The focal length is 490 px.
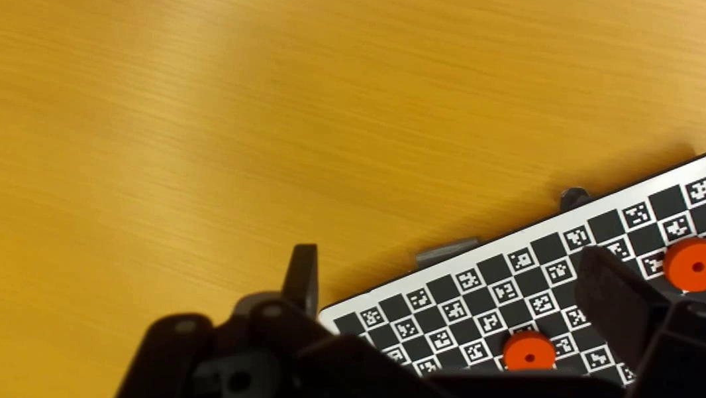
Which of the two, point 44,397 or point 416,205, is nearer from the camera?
point 416,205

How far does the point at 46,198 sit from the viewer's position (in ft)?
1.381

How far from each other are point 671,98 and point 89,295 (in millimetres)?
489

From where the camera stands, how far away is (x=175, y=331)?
4.12 inches

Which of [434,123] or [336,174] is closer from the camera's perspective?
[434,123]

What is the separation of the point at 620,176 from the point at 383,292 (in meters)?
0.189

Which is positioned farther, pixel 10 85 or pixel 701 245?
pixel 10 85

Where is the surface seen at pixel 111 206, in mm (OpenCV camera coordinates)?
(-204, 6, 412)

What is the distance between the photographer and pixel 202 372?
0.101 m

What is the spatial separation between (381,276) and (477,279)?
7.7 cm

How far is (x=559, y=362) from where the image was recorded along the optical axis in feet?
1.213

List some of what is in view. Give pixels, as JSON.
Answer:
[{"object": "orange ring", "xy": [529, 351]}]

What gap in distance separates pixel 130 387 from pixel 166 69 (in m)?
0.328

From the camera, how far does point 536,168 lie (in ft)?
1.137

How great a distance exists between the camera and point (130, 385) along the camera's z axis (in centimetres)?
9.1

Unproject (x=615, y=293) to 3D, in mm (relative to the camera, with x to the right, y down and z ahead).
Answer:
(74, 26, 136)

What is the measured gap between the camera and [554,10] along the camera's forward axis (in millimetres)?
318

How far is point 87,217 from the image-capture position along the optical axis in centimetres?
42.0
